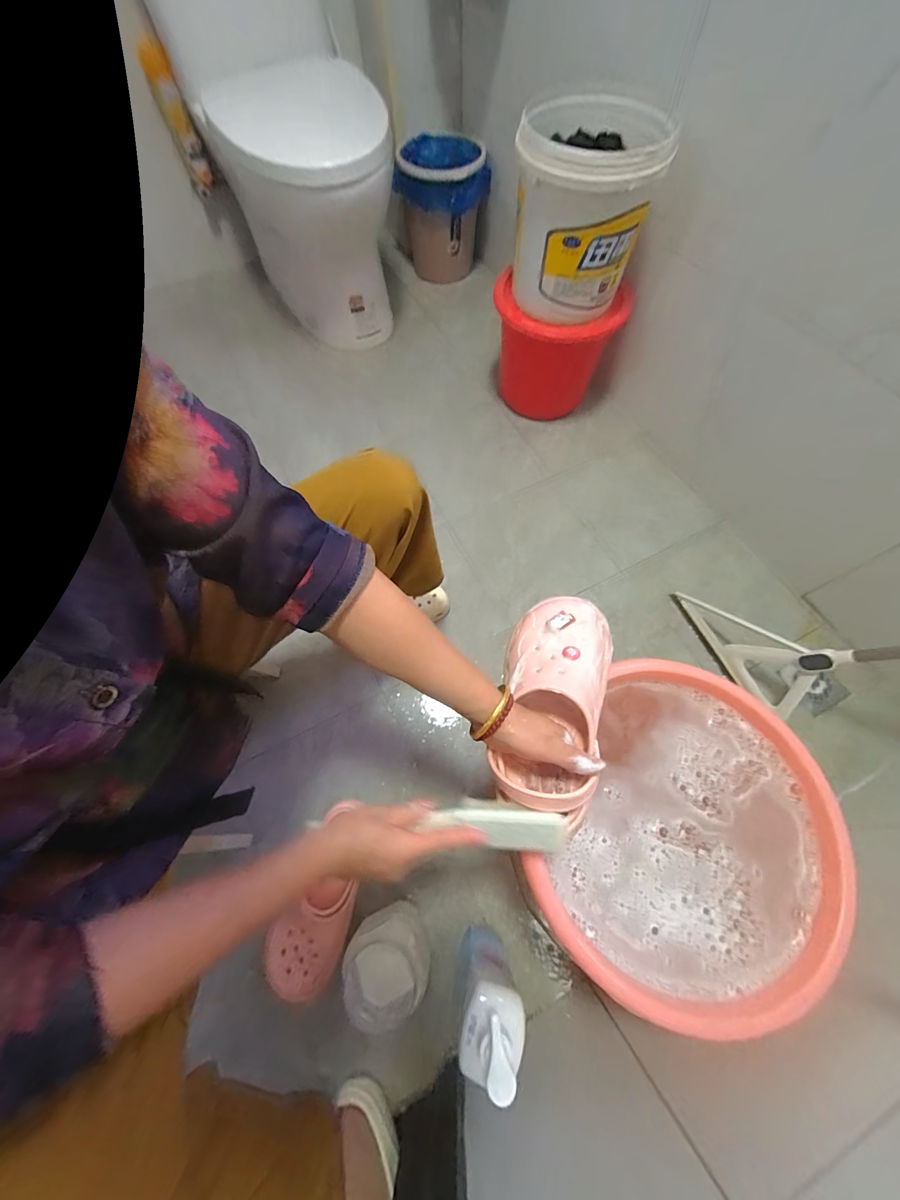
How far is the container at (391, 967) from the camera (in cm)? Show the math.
Edges: (386, 906), (386, 1033)
Actual size: about 18.3 cm
Apparent size = 1033 - 906 = 127 px
Focal length: about 400 px
Distance from the camera = focal length * actual size / apparent size = 400 * 18.3 / 127 = 57.6 cm
